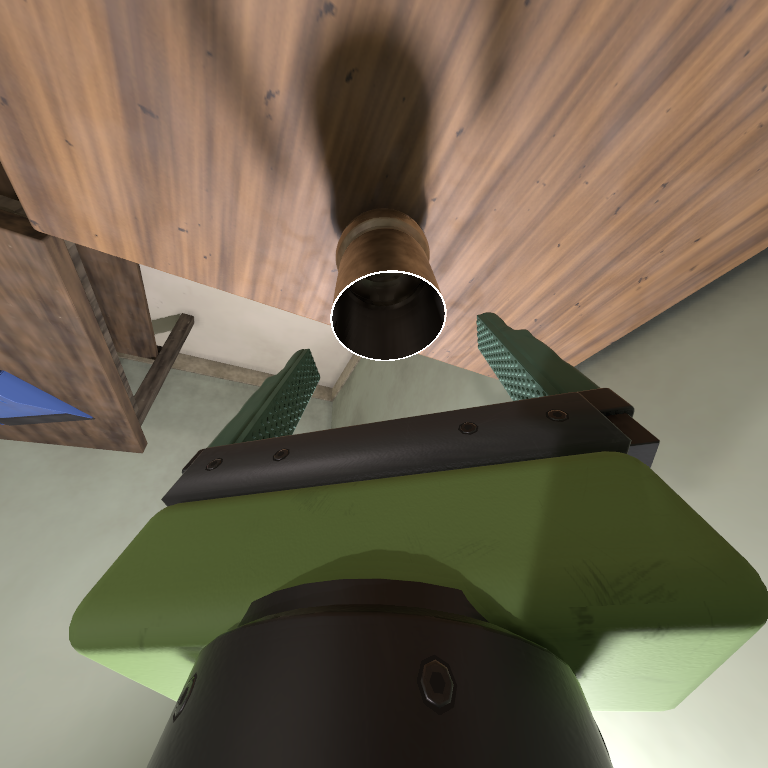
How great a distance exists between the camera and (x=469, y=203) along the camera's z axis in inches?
8.58

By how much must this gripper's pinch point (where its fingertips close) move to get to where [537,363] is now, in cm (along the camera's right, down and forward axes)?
(5.3, 1.6, -7.9)

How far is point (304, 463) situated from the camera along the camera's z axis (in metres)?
0.070

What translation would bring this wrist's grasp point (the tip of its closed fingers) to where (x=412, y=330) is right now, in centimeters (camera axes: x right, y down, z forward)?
(1.7, -1.8, 3.2)

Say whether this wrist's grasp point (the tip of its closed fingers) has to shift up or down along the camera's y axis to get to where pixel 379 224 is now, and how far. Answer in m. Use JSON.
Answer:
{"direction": "up", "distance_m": 0.086}

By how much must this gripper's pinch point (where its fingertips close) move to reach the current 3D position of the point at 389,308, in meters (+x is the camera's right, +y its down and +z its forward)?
(-0.001, -0.042, 0.054)

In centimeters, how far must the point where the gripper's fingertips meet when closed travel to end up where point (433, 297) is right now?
5.2

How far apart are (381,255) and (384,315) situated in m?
0.077

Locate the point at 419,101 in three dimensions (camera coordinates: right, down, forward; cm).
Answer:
(2.2, -17.6, 17.0)

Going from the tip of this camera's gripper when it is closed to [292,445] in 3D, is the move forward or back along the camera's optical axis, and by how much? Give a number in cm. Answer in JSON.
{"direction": "back", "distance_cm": 10.7}

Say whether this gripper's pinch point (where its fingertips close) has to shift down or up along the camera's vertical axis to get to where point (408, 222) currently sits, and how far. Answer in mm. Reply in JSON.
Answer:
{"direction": "up", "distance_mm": 90}

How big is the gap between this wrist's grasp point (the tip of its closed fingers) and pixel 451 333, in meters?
0.172

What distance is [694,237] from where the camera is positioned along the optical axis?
25.1 cm

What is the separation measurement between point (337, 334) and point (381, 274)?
0.098 metres

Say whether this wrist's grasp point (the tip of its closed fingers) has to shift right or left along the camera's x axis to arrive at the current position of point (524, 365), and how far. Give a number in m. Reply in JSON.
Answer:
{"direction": "right", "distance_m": 0.049}

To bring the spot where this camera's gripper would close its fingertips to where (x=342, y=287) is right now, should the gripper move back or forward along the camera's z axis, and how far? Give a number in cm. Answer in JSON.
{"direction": "back", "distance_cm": 2.5}

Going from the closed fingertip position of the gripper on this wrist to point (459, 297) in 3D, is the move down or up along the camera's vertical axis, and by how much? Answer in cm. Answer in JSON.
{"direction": "up", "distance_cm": 6.9}

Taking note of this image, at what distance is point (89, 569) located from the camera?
35.57 inches

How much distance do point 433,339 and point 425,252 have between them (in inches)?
2.71

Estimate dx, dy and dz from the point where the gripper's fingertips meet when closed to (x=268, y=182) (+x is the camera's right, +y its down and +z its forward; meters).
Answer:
(-0.091, -0.124, 0.015)
